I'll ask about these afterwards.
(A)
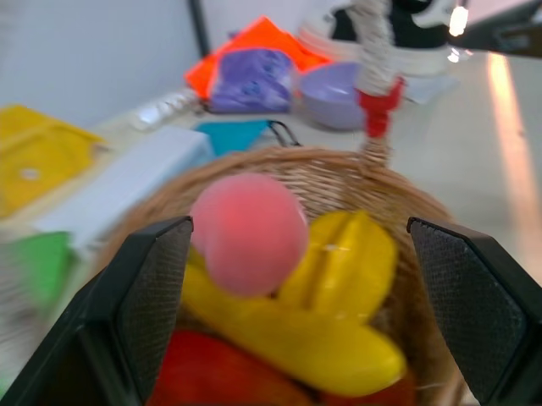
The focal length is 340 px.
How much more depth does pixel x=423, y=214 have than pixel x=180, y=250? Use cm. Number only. 10.5
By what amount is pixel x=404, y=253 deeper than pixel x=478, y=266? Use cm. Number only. 14.6
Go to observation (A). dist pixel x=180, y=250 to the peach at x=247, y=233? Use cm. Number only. 7.8
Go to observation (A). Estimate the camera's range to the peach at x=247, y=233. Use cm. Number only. 17.1
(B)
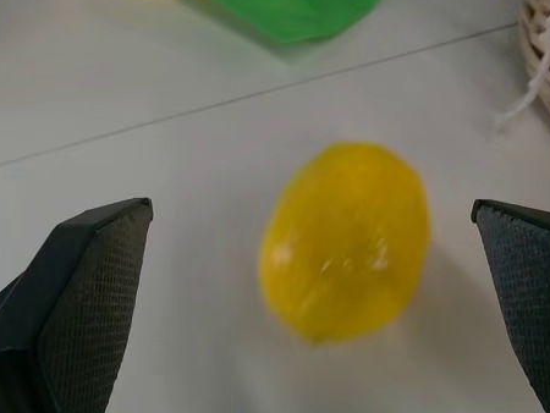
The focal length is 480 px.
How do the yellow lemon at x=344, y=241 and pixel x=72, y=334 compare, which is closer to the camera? pixel x=72, y=334
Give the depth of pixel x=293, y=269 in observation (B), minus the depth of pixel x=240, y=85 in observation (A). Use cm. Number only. -34.7
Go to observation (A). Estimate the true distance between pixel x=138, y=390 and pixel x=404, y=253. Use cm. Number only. 18.7
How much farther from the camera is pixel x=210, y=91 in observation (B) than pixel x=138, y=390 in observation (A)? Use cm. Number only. 19.9
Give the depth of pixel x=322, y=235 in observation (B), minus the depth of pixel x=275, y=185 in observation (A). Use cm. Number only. -3.5
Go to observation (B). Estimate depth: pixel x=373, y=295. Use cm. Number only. 15.2
